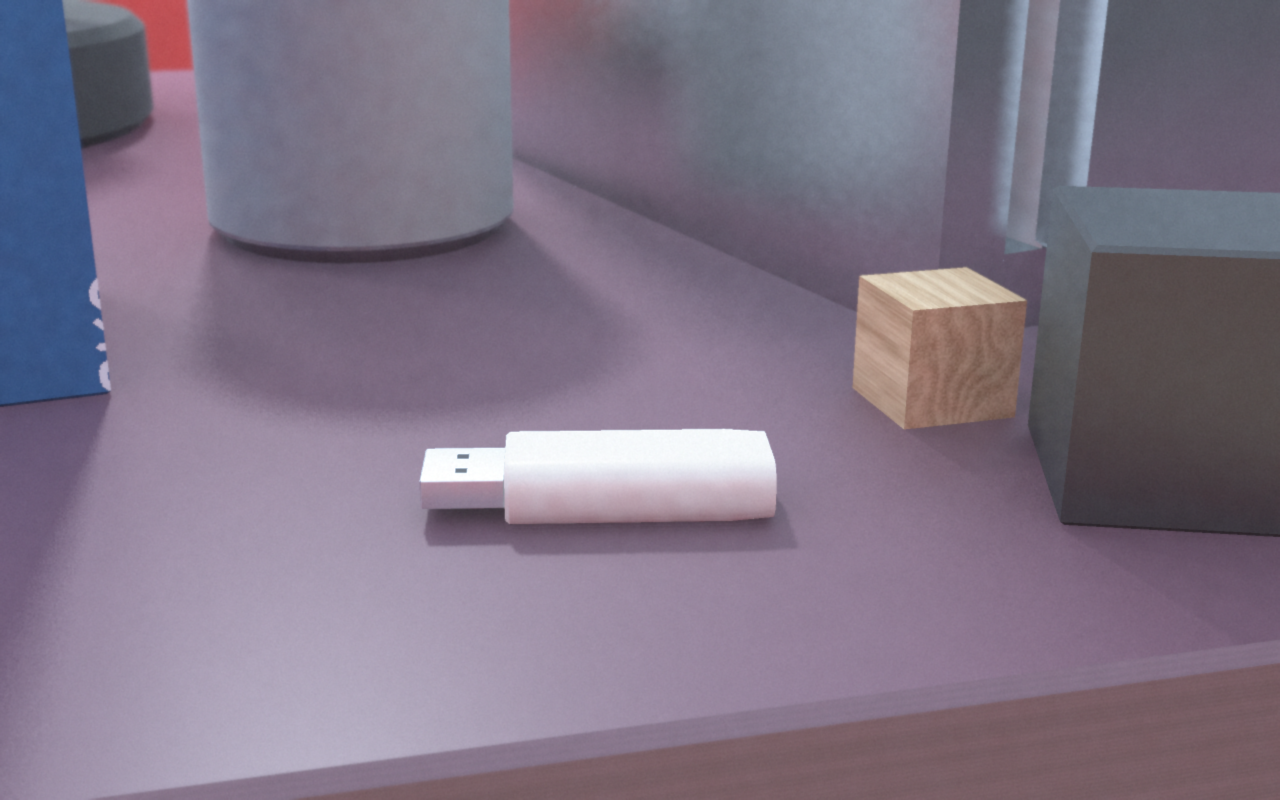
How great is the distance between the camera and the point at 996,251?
292 millimetres

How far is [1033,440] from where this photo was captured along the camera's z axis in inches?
9.59

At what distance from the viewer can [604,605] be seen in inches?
7.60

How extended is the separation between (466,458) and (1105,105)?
0.460 ft

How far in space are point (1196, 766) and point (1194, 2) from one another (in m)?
0.15

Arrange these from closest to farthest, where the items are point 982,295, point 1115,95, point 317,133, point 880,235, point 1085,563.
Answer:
point 1085,563 < point 982,295 < point 1115,95 < point 880,235 < point 317,133

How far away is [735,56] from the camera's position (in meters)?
0.34

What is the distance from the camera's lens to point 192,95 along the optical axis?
0.55 metres

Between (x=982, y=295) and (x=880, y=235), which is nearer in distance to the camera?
(x=982, y=295)

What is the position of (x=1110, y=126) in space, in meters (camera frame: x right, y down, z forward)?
(0.087, -0.051, 0.280)

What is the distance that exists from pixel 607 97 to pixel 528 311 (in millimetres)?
104

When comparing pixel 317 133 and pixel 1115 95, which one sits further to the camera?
pixel 317 133

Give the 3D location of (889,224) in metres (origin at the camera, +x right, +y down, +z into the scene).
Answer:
(0.049, -0.035, 0.297)

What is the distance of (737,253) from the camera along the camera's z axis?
34.9 centimetres

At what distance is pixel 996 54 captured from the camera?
0.28m

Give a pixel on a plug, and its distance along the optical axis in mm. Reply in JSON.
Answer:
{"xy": [608, 476], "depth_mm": 211}

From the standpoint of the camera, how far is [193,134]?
1.589 feet

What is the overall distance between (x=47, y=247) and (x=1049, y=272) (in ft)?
0.54
